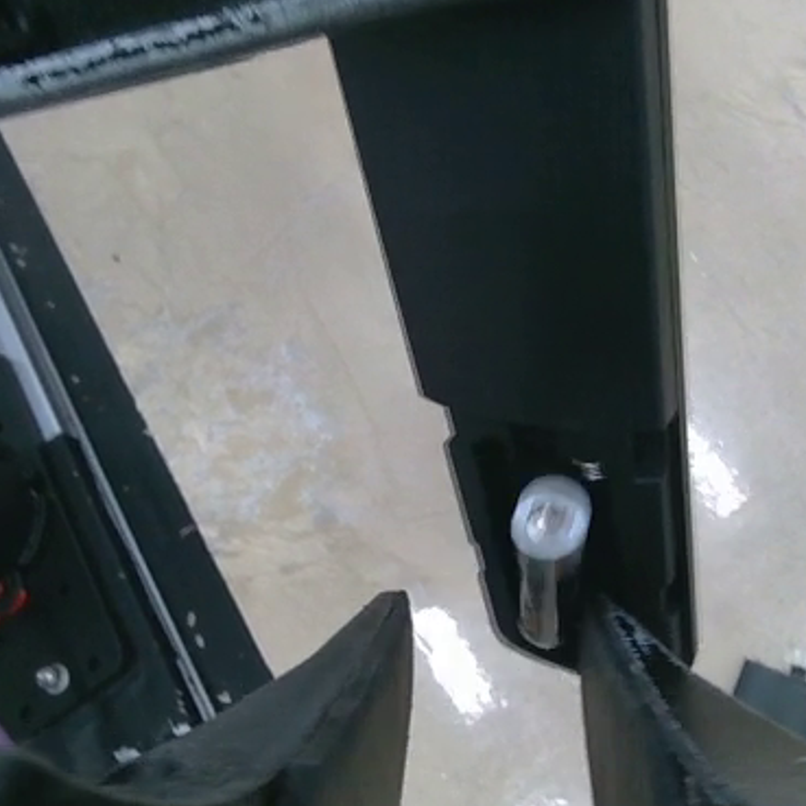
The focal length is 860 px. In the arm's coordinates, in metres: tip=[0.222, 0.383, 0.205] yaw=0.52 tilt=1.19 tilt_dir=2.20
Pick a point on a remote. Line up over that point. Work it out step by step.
Remote: pixel (527, 230)
Spot straight below the gripper: (630, 698)
Gap right in the picture ≈ 0.021 m (as if seen from straight overhead; perspective puts the point's pixel left of the landing spot)
Gap up in the picture ≈ 0.032 m
Picture right, in the arm's axes = (cos(yaw), sin(yaw)) = (cos(0.52), sin(0.52)) = (0.868, 0.497)
Picture up, in the arm's axes = (-sin(yaw), cos(yaw)) = (-0.497, 0.868)
Move = gap right × picture right + gap up × picture up = 0.021 × (0.868, 0.497) + 0.032 × (-0.497, 0.868) = (0.002, 0.038) m
Target = tip + move = (0.222, 0.383) + (0.002, 0.038) = (0.224, 0.421) m
Length of the move = √(0.002² + 0.038²) = 0.038 m
Already lined up (within 0.02 m)? 0.038 ≥ 0.02, so no
